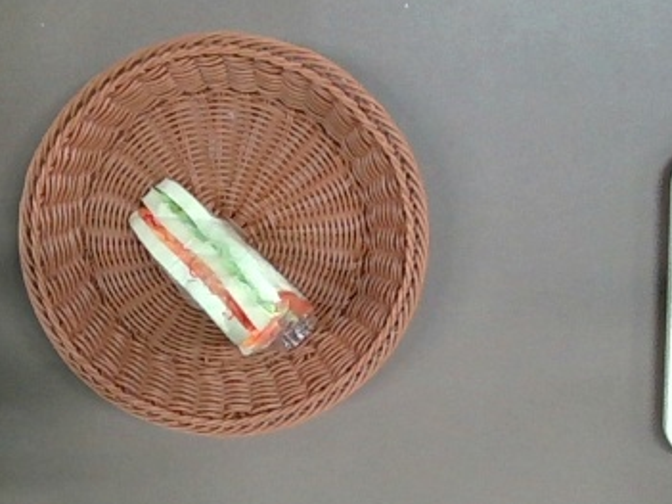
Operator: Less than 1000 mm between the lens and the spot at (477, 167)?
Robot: Yes
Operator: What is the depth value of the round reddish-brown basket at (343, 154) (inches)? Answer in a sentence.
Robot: The round reddish-brown basket at (343, 154) appears at a camera distance of 22.1 in.
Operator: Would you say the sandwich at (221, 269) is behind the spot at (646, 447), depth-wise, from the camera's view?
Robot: No
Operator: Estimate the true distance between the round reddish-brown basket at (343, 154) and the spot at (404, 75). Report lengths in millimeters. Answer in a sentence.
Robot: Between the round reddish-brown basket at (343, 154) and the spot at (404, 75), the distance is 74 mm.
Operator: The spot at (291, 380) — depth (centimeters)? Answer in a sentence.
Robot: In camera coordinates, the spot at (291, 380) has a depth of 57.9 cm.
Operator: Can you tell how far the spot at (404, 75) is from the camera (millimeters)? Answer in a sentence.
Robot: The spot at (404, 75) sits 572 mm from the camera.
